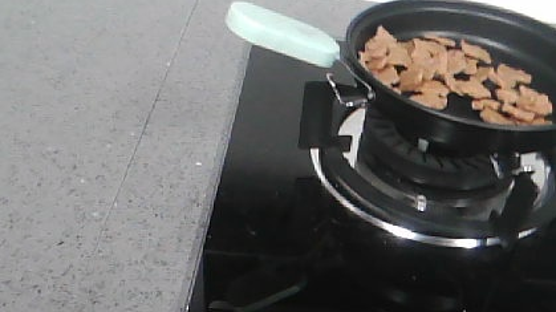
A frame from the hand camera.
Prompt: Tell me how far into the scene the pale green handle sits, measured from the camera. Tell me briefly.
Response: Its depth is about 34.1 cm.

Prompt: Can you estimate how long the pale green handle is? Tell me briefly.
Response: 6.4 cm end to end.

